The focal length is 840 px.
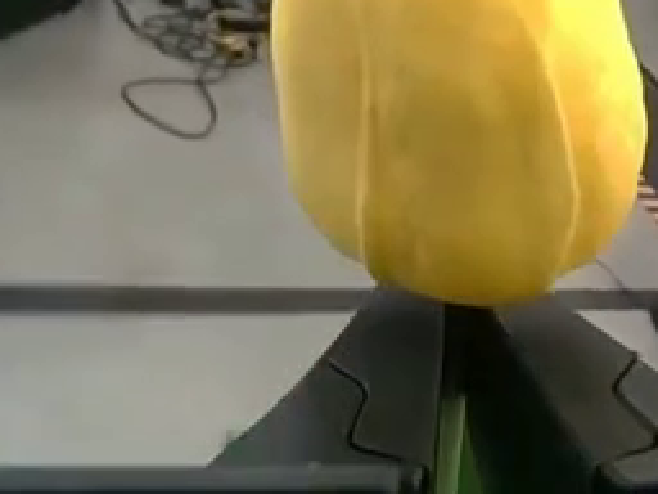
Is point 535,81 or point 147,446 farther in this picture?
point 147,446

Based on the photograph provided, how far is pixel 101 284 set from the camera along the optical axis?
170.1cm

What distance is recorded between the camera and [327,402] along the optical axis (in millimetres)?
69

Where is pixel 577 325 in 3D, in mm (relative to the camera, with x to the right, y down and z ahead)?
(25, 8, 82)

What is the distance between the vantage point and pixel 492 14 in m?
0.08

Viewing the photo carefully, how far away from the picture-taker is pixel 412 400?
69 mm

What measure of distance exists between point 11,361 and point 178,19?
1374 millimetres

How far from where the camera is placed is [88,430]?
1.45 meters

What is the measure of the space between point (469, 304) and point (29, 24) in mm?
2426

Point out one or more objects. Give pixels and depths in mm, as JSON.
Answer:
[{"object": "yellow tulip", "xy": [458, 47], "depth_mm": 77}]

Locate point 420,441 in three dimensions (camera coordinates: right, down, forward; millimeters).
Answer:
(7, 14, 64)

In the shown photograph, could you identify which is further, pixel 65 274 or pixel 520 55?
pixel 65 274

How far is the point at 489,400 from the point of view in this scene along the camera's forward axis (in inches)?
3.45

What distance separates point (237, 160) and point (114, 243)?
17.27 inches

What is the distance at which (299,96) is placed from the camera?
8.8 centimetres

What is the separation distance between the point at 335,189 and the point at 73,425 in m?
1.46

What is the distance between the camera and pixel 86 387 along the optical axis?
1516mm

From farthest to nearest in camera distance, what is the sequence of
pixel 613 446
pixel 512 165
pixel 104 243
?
pixel 104 243, pixel 512 165, pixel 613 446
